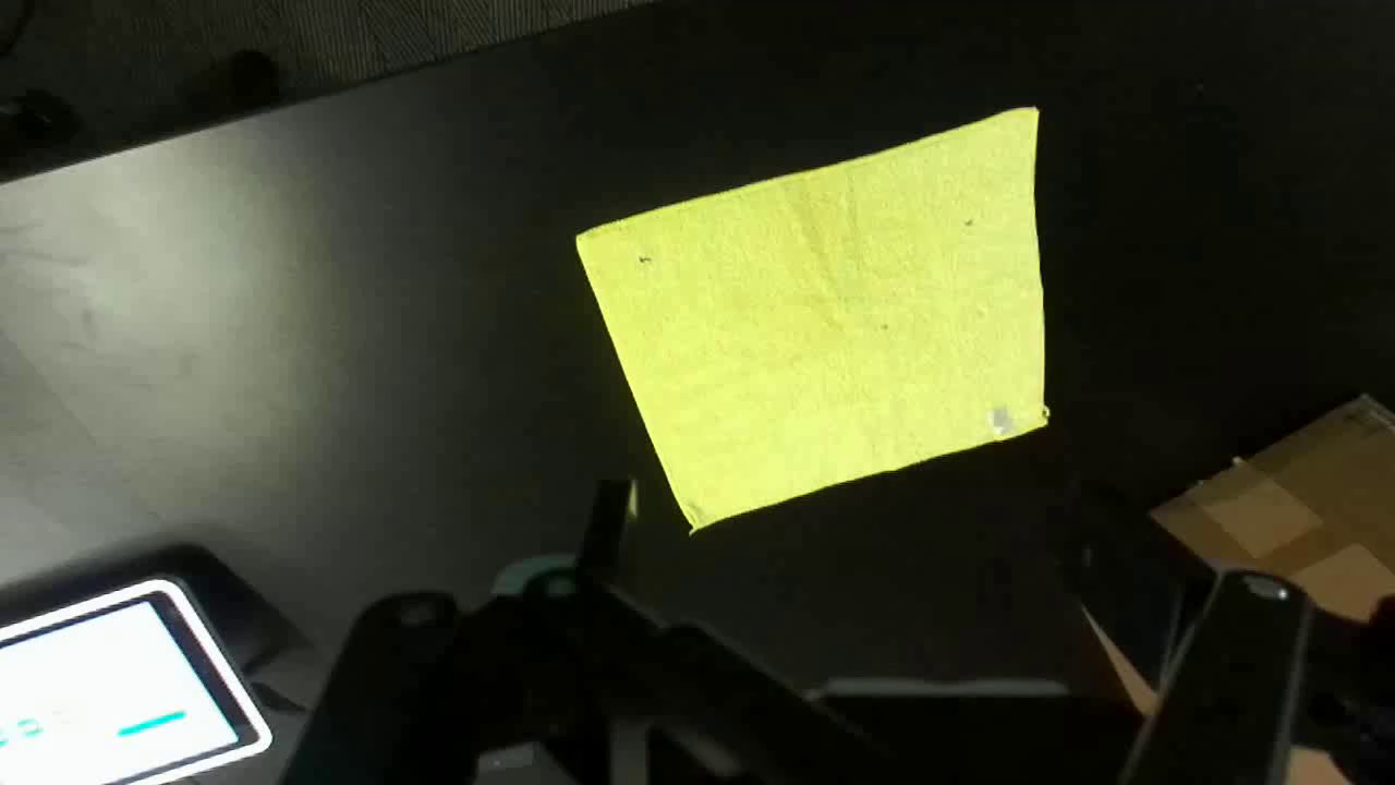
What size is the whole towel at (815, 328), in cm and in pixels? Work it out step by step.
Real size ≈ 33.7 cm
Edge pixels: (628, 383), (1038, 264)
Apparent size = sqrt((1038 - 628)^2 + (383 - 264)^2) = 427 px
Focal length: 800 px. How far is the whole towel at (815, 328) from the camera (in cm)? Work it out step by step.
Distance from the camera = focal length * real size / apparent size = 800 * 33.7 / 427 = 63.1 cm
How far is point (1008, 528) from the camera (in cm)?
78.4
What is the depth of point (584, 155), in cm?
55.4
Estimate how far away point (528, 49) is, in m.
0.513
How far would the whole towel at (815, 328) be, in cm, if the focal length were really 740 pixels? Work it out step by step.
Distance from the camera = focal length * real size / apparent size = 740 * 33.7 / 427 = 58.4 cm
